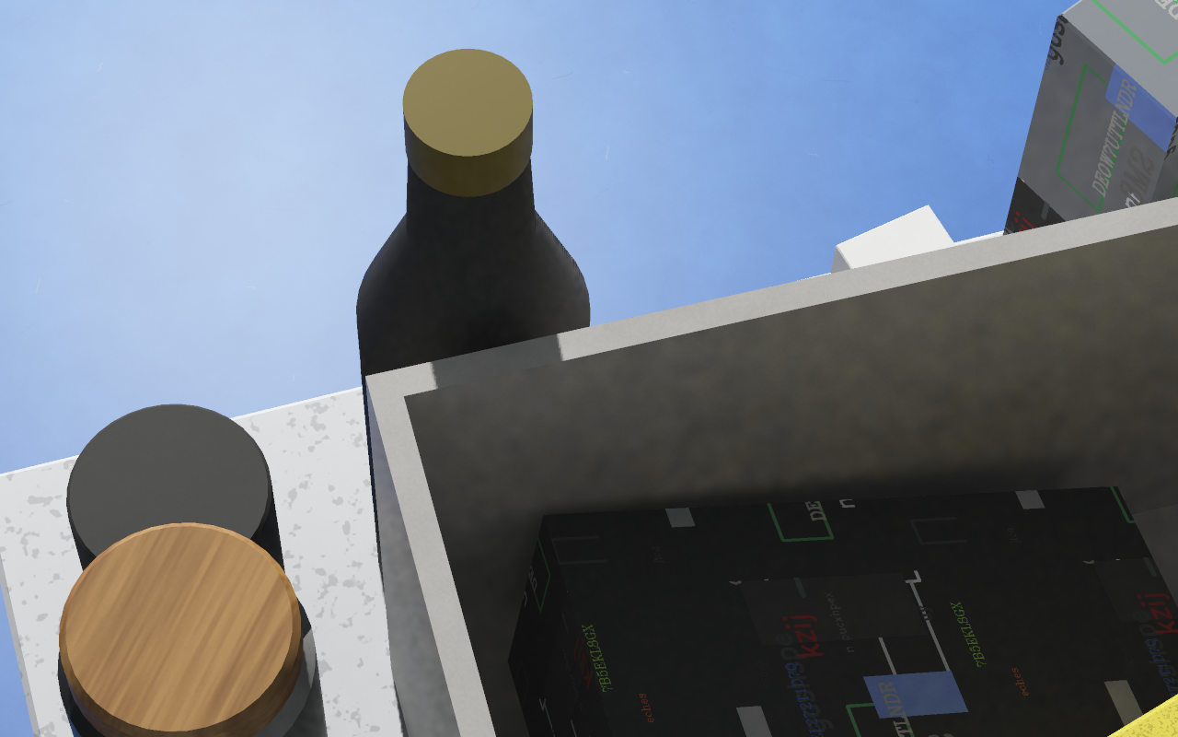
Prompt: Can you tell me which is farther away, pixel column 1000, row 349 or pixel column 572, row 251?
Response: Pixel column 572, row 251

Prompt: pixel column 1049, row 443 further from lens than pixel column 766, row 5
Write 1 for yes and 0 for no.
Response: 0

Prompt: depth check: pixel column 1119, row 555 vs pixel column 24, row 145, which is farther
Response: Pixel column 24, row 145

